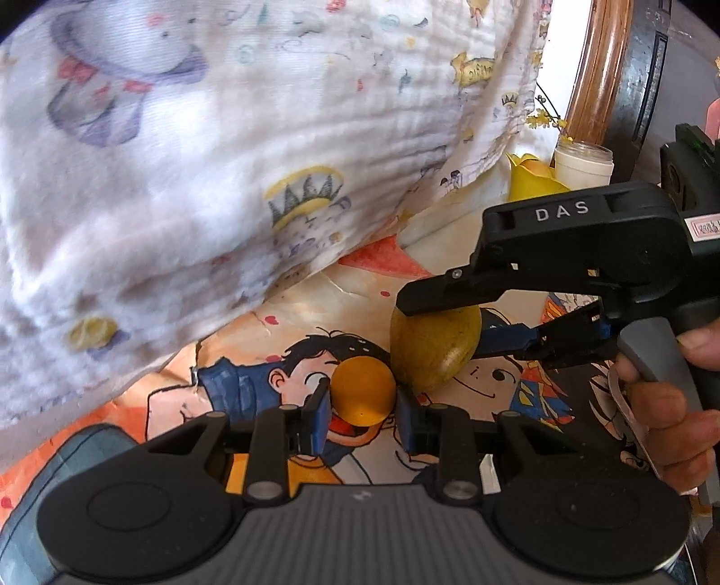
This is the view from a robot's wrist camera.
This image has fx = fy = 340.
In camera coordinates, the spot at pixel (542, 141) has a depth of 46.3 centimeters.
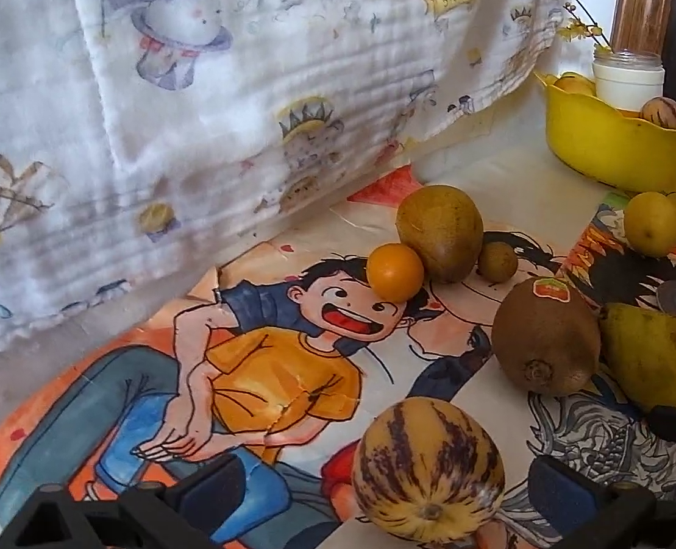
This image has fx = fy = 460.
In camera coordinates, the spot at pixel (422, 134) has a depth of 32.6 centimeters.
